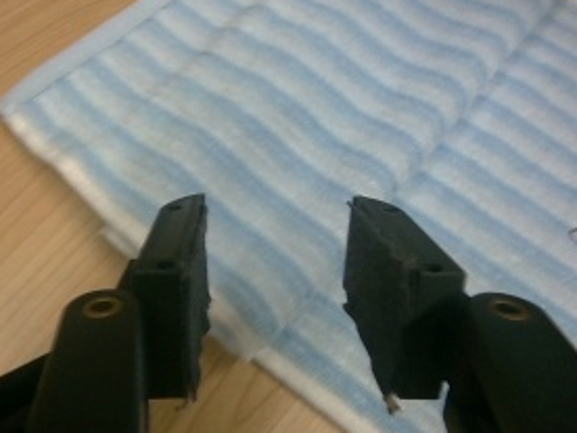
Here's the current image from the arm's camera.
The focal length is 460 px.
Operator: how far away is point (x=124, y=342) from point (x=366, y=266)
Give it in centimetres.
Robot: 5.1 centimetres
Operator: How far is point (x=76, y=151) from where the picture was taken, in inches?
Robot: 7.4 inches
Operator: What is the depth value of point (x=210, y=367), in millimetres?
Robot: 163 millimetres
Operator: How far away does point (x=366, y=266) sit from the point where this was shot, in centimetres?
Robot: 9.4 centimetres
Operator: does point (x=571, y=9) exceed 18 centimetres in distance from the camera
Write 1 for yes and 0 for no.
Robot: 1
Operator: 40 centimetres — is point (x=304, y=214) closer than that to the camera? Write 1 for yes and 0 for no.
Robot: 1
